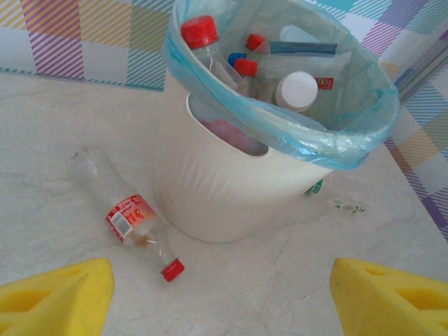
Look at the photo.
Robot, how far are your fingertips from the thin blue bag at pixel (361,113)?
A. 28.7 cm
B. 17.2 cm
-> A.
